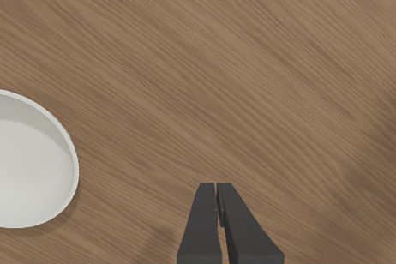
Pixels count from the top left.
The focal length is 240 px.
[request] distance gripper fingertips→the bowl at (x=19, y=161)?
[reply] 15.4cm.
